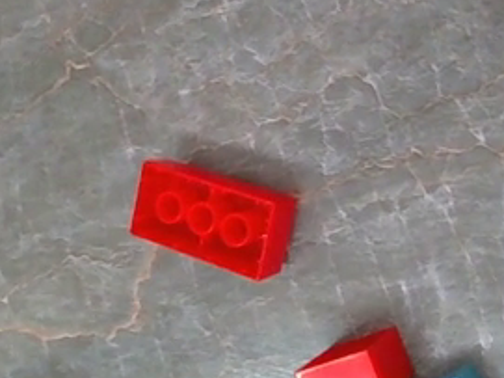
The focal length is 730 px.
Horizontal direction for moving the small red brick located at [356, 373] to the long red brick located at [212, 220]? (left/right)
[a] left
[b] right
a
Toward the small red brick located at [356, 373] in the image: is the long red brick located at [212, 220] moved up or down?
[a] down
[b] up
a
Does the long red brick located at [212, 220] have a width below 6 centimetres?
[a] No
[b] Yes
b
